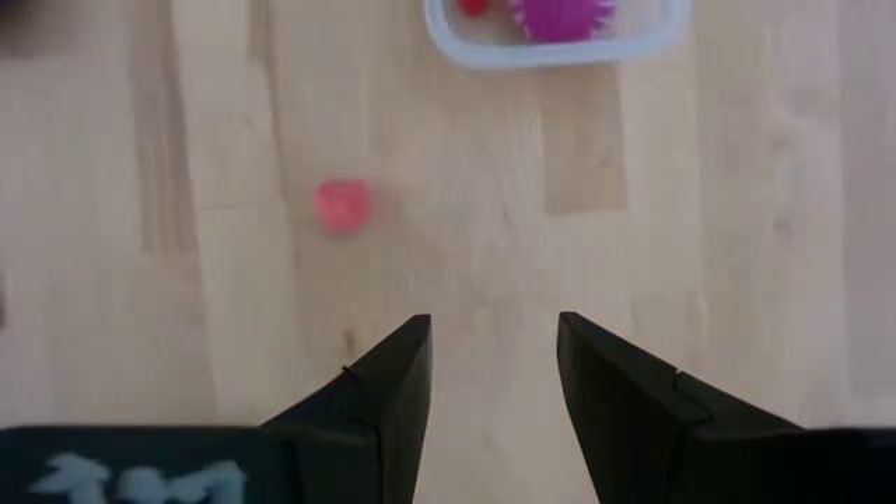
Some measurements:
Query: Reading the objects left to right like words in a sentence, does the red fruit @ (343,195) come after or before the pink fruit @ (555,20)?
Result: before
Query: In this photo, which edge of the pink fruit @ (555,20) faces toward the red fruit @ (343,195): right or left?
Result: left
